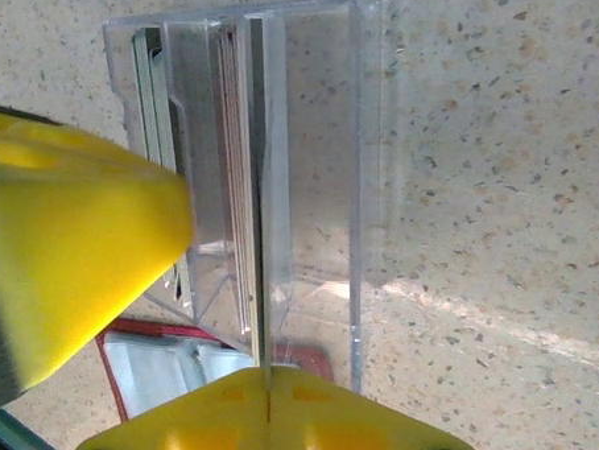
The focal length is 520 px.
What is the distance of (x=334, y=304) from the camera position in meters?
0.211

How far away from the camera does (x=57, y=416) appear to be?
1.255ft

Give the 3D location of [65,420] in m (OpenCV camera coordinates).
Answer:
(-0.175, 0.146, 0.377)

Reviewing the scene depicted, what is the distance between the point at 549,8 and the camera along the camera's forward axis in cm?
14.1

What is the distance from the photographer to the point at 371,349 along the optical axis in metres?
0.210

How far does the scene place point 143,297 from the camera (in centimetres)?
27.4

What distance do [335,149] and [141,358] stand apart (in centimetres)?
16.2

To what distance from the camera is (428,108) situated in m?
0.166

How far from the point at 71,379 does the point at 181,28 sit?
0.264 m

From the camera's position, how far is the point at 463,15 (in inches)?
5.97

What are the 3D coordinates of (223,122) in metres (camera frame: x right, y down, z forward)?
(-0.028, -0.038, 0.189)

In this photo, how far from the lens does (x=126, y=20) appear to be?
0.709 feet

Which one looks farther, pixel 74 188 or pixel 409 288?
pixel 409 288

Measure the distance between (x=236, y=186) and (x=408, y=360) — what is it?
93 mm

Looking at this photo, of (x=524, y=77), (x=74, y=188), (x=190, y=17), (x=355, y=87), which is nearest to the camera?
(x=74, y=188)

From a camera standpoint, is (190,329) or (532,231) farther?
(190,329)

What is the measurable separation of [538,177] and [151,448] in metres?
0.135

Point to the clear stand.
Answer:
[319, 144]
